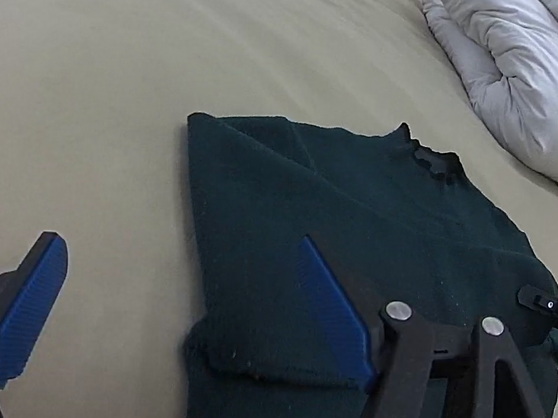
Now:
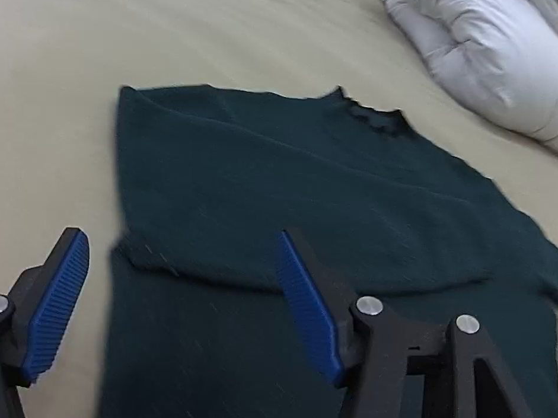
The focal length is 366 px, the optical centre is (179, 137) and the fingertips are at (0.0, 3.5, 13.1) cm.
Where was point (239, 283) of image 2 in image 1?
[318, 381]
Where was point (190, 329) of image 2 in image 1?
out of view
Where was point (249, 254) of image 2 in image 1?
[329, 346]
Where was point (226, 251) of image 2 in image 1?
[309, 345]
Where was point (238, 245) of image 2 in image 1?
[319, 337]
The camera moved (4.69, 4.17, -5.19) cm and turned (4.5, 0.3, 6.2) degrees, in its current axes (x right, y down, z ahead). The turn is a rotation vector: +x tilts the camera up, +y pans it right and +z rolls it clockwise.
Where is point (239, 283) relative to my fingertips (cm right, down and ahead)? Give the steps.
In image 1: (318, 381)
Lens distortion: too large to triangulate
Estimated depth ~ 18.4 cm
Right of the camera ~ 3.2 cm
Down from the camera ~ 7.8 cm
From the fingertips = (right, down, depth) - fingertips = (3.2, 7.8, 18.4) - (0.0, 3.5, 13.1) = (3.2, 4.3, 5.3) cm
Between the fingers? no
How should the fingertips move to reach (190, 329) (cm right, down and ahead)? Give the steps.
In image 1: out of view, so can't triangulate
Estimated depth ~ 16.3 cm
Right of the camera ~ 0.6 cm
Down from the camera ~ 9.5 cm
From the fingertips = (right, down, depth) - fingertips = (0.6, 9.5, 16.3) - (0.0, 3.5, 13.1) = (0.6, 6.0, 3.2) cm
Between the fingers? no
